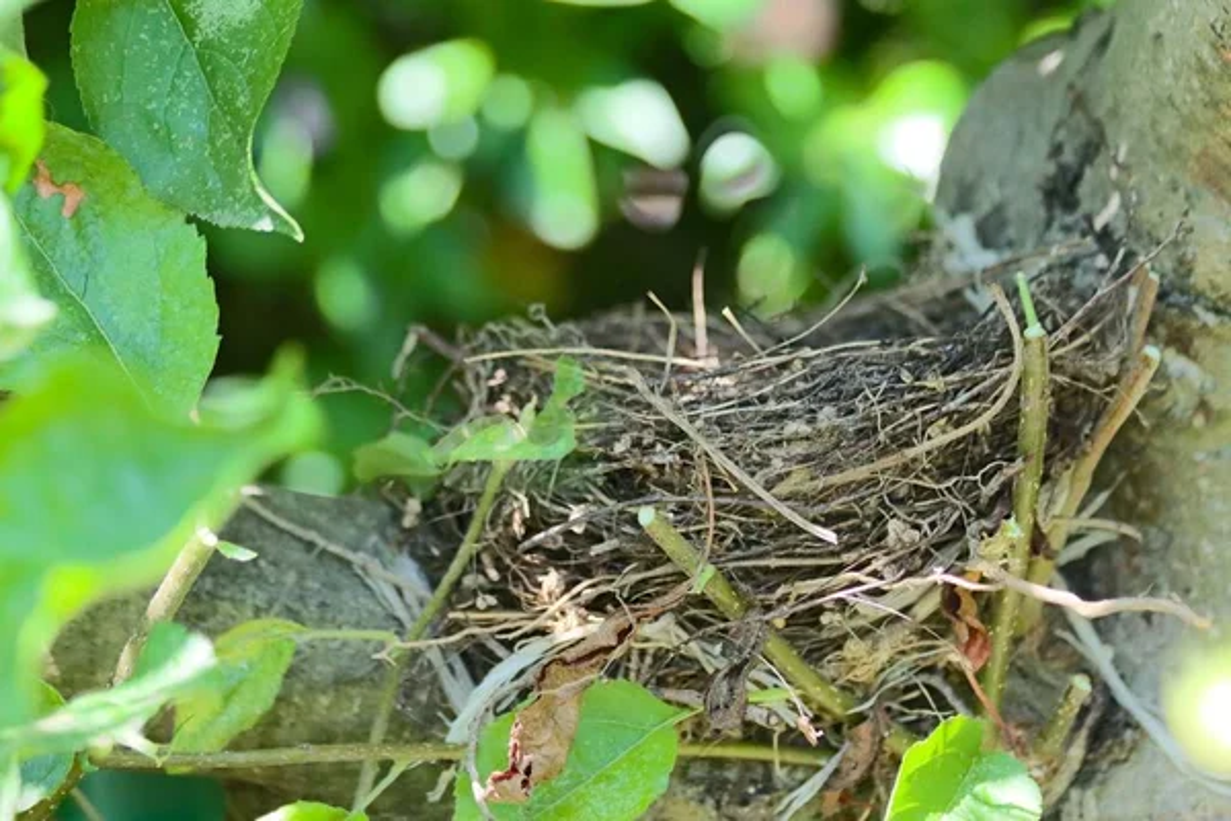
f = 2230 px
[request] depth of the nest debris
Answer in a sentence.
[reply] That's 447 mm.
[request] How far does the small green twig at pixel (399, 754) lie from the point of view of this shot? Tell me briefly.
[reply] Depth: 424 mm.
